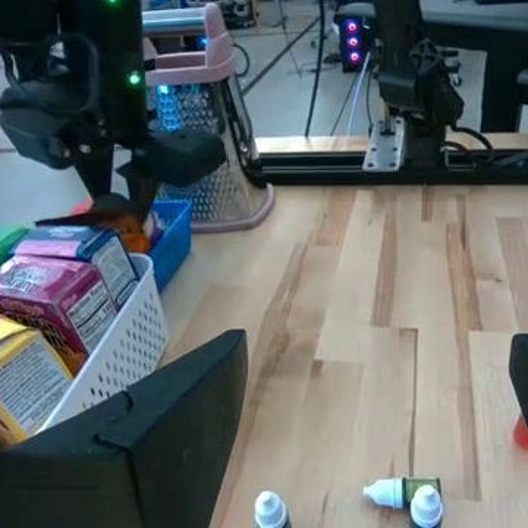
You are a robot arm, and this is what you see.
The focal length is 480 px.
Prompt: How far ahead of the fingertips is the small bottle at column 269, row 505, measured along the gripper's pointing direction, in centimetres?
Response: approx. 11.0 cm

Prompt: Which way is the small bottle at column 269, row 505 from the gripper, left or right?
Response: left

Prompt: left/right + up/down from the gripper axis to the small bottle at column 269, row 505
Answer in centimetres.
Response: 4.9 cm left and 16.3 cm down

